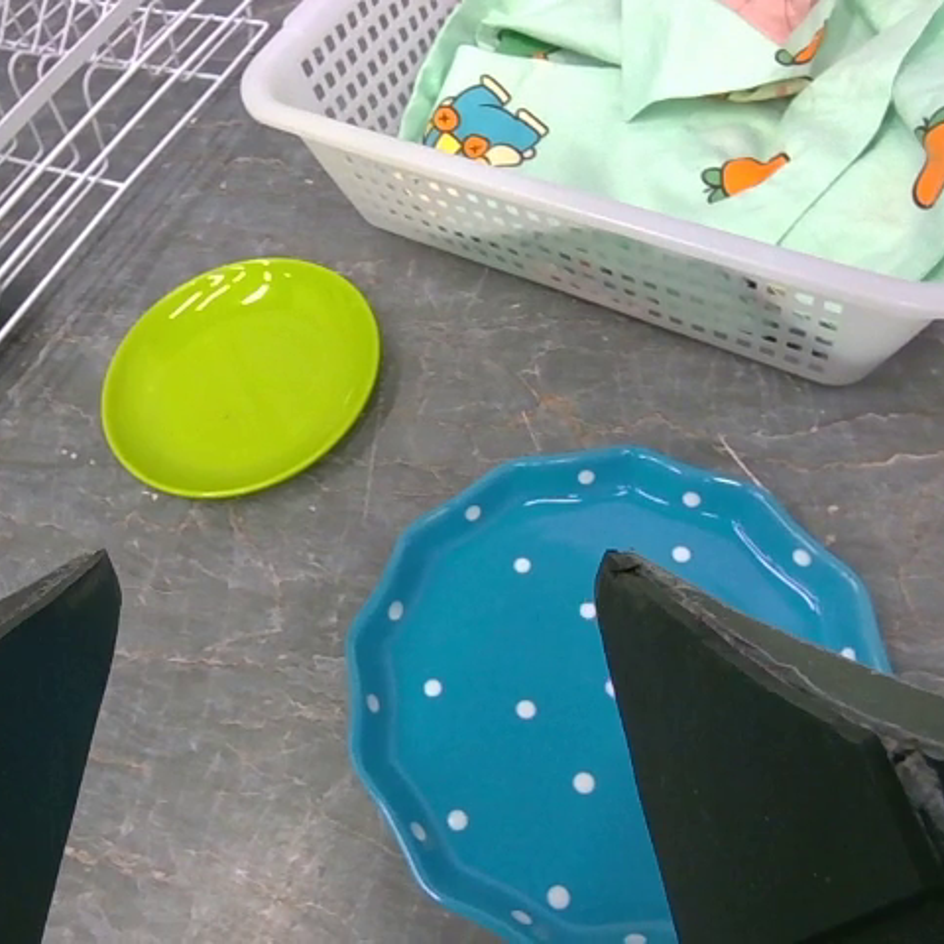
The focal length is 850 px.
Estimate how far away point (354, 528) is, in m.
0.396
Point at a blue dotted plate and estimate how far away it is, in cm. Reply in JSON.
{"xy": [486, 726], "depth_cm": 32.7}
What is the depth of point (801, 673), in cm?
9.0
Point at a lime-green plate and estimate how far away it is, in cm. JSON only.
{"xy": [242, 372], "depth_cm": 45.2}
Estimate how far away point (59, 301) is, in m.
0.526
